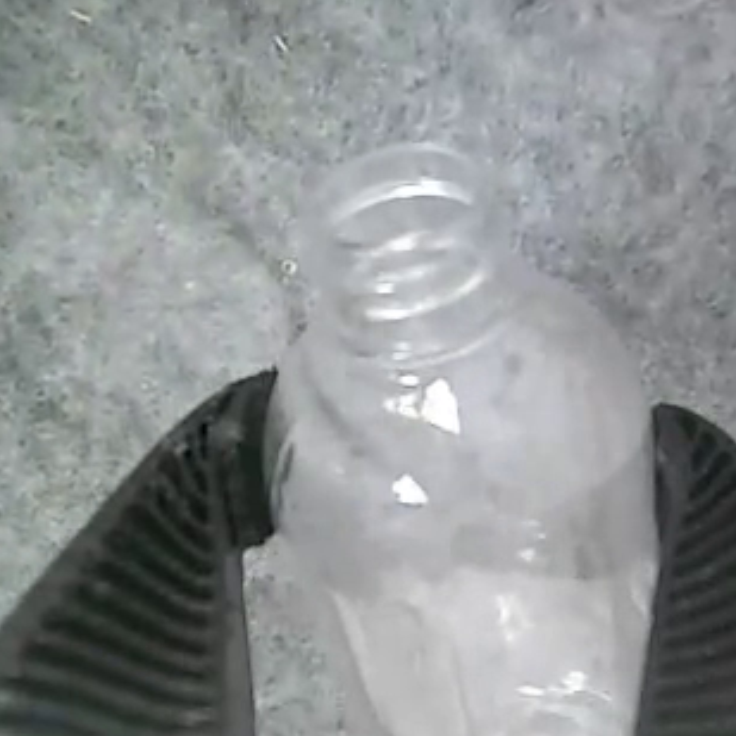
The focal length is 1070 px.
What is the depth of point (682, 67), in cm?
18.6
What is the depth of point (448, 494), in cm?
12.4
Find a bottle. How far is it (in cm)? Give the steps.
Position in the image: (458, 437)
Endpoints: (270, 484), (651, 484)
Apparent size = 651 − 270 = 381 px
Real size ≈ 4.5 cm
Distance from the camera = focal length × real size / apparent size = 1070 × 4.5 / 381 = 12.6 cm
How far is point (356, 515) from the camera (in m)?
0.125
